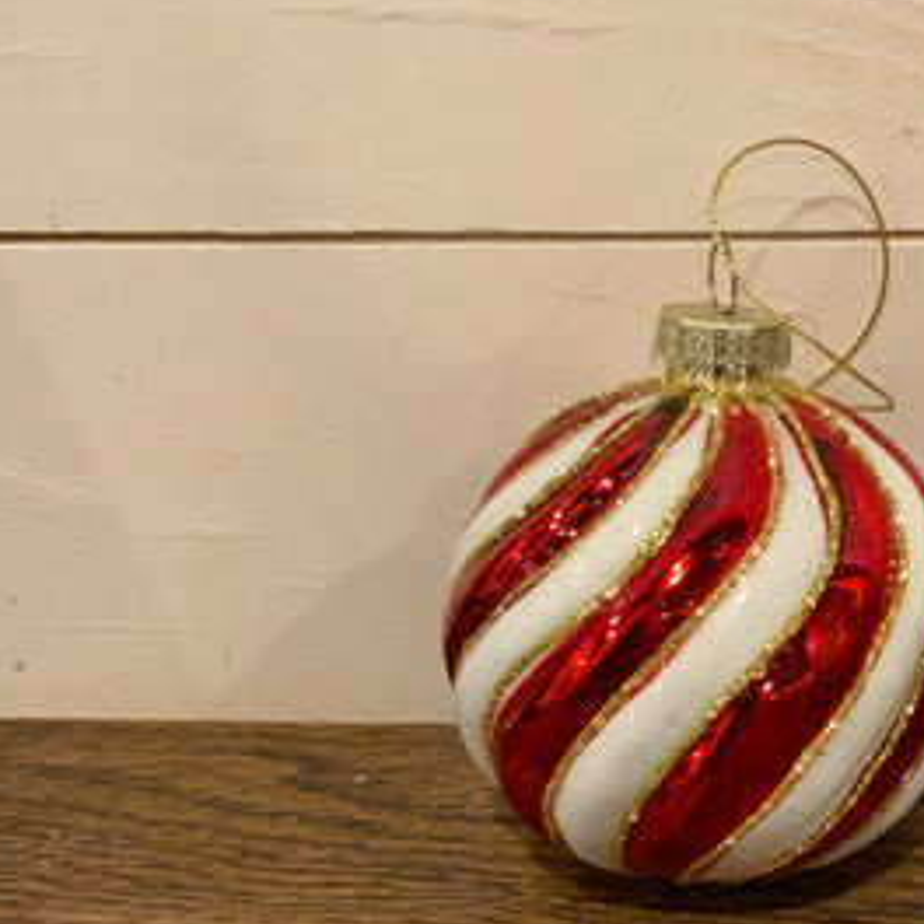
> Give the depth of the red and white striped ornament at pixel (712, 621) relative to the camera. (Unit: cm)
approximately 35.2 cm
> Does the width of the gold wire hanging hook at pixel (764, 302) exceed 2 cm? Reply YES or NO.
YES
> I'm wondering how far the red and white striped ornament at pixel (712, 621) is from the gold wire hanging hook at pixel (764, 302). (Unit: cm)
approximately 8.3 cm
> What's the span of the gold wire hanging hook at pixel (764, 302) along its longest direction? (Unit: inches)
approximately 2.0 in
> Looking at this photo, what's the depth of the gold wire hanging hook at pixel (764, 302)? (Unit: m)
approximately 0.409 m
